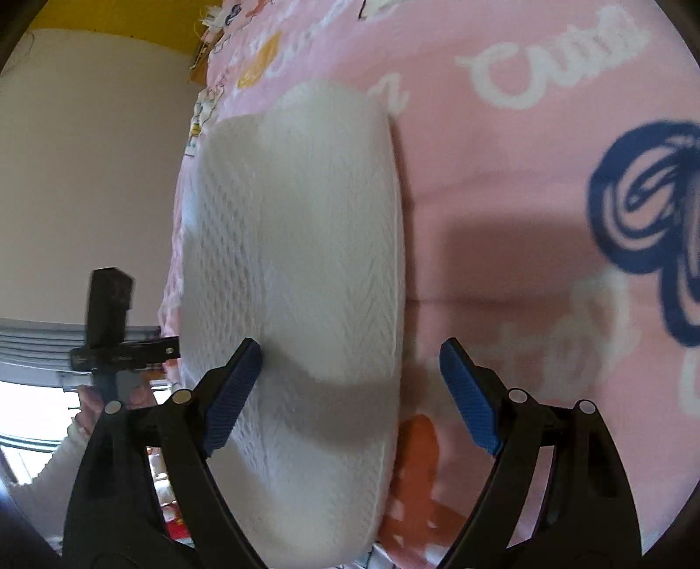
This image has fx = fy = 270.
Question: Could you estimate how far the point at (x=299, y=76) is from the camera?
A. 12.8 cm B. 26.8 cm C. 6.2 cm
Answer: B. 26.8 cm

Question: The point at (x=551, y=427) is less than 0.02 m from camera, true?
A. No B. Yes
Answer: A. No

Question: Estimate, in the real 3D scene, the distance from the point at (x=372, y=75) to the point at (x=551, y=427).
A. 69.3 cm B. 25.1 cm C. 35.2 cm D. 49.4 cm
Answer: B. 25.1 cm

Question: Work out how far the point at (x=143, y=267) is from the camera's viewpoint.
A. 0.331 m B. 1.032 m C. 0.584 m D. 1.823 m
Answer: B. 1.032 m

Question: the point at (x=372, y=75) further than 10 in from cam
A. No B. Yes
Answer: A. No

